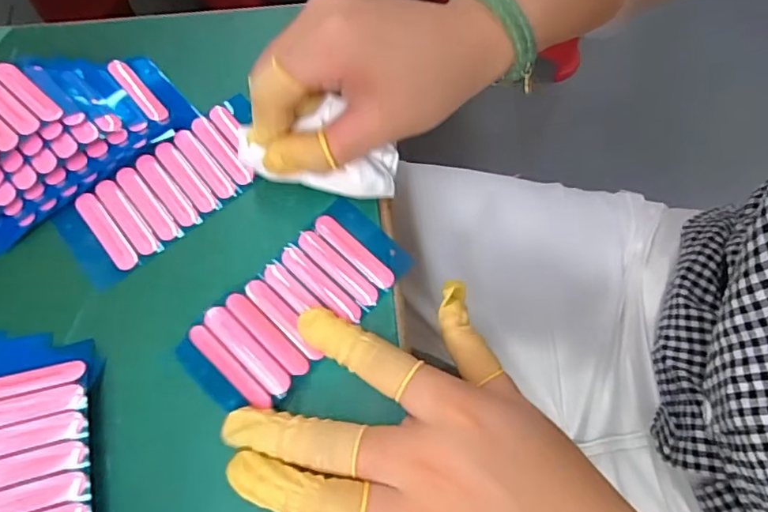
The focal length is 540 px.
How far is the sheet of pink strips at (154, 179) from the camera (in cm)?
29.1
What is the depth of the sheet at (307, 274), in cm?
26.6
